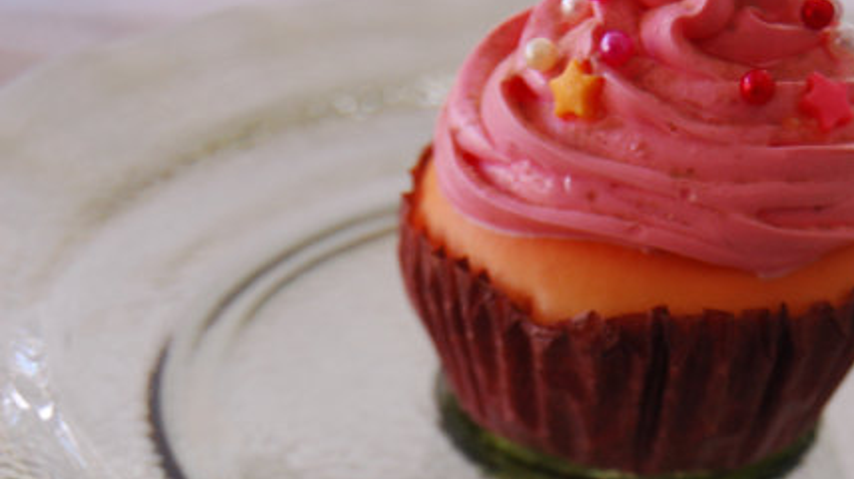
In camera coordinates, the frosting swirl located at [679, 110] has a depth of 12.5 in.
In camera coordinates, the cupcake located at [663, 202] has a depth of 12.4 in.
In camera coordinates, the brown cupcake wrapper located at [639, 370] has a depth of 12.8 in.
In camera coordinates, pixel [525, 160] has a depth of 12.6 in.
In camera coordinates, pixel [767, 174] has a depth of 12.4 in.
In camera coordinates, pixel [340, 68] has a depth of 15.9 in.
